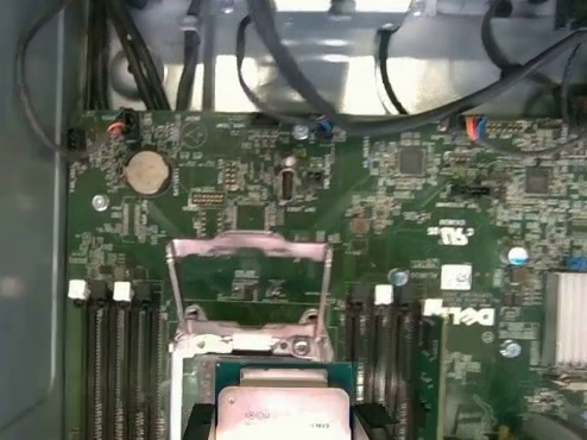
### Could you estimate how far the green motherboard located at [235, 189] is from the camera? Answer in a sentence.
It's roughly 8.8 inches from the lens.

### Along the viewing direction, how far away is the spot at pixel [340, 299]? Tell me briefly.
8.8 inches from the camera.

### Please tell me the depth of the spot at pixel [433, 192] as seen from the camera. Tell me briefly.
Maybe 8.9 inches.

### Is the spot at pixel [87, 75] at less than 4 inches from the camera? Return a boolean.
False

